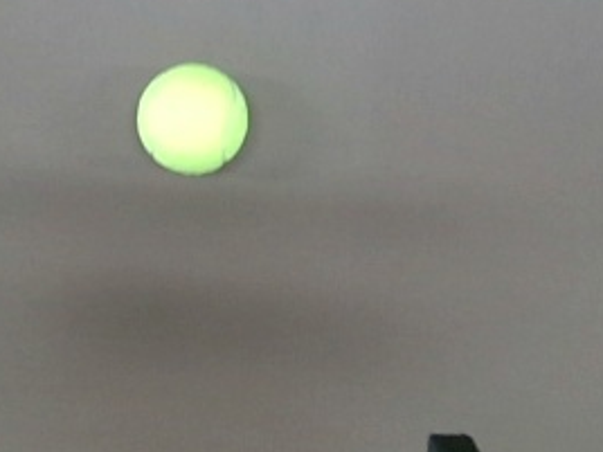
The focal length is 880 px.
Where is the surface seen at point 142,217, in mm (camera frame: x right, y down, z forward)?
(-103, -6, 563)

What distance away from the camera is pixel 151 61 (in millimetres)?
538

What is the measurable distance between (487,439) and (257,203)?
8.77 inches

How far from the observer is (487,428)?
0.613 metres

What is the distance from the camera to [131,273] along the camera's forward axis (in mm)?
571

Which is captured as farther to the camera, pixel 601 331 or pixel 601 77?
pixel 601 331

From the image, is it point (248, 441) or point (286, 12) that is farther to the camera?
point (248, 441)

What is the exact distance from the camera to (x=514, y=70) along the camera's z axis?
0.554 metres

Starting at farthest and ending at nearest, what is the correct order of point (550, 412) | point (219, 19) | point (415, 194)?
point (550, 412), point (415, 194), point (219, 19)

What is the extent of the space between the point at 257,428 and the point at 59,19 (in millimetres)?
300

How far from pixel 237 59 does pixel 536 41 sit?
0.617 ft

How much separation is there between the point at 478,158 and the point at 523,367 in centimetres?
14.4

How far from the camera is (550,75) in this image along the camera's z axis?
1.826 ft

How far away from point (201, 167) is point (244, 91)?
0.062 meters

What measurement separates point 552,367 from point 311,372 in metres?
0.159

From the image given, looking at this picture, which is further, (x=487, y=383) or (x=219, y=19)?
(x=487, y=383)

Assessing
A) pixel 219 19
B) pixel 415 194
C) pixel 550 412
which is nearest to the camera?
pixel 219 19

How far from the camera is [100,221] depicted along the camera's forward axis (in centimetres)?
56.2

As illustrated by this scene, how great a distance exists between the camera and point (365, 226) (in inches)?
22.58

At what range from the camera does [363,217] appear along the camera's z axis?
1.877 ft

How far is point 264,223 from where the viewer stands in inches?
22.40

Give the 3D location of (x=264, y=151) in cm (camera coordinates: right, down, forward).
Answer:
(-2.4, -4.8, 55.8)

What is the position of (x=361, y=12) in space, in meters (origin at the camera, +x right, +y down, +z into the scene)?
(0.037, -0.134, 0.539)
